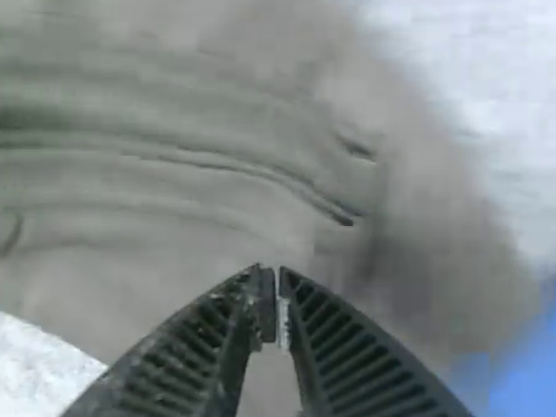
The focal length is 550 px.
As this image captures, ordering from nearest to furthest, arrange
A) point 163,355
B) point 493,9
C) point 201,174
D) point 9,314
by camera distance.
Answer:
point 163,355 < point 493,9 < point 201,174 < point 9,314

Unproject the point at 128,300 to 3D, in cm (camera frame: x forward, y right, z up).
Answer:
(16.9, -4.5, -2.8)

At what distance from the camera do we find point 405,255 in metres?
0.152

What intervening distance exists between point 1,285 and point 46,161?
0.146ft

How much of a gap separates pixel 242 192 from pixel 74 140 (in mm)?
46

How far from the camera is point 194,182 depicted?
0.151 m

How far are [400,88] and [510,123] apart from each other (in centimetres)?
3.1

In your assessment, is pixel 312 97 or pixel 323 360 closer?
pixel 323 360

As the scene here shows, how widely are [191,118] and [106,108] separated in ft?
0.073

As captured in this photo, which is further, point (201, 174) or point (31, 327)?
point (31, 327)

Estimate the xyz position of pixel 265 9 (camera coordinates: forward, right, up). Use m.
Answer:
(0.133, -0.003, 0.048)

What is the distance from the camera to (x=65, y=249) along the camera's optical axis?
6.48 inches

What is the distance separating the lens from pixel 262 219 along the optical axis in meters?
0.153

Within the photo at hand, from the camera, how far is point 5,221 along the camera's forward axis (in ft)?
0.525

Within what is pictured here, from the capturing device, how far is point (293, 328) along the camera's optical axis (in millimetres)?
116

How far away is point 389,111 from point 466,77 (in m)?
0.021

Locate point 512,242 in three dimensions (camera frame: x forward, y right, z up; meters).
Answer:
(0.158, 0.069, -0.010)

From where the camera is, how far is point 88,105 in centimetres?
14.7

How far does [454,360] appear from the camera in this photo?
0.156 meters

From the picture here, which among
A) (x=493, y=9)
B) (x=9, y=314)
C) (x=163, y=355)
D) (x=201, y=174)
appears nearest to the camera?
(x=163, y=355)

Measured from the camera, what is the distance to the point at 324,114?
140 millimetres

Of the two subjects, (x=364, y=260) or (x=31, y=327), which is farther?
(x=31, y=327)
